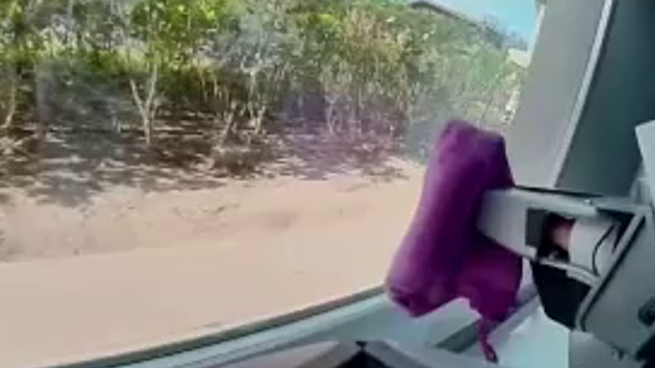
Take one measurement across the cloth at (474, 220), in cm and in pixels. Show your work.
Actual size: about 10.9 cm
Edge pixels: (446, 302), (504, 139)
Size in the image = sqrt((504 - 446)^2 + (302 - 139)^2) = 173 px
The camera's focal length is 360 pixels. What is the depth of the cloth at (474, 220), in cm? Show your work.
Distance = focal length * actual size / size in the image = 360 * 10.9 / 173 = 22.7 cm
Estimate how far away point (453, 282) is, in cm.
21.7
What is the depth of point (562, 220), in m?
0.17
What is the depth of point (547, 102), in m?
0.63
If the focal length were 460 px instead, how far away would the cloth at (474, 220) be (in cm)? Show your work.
Distance = focal length * actual size / size in the image = 460 * 10.9 / 173 = 29.0 cm
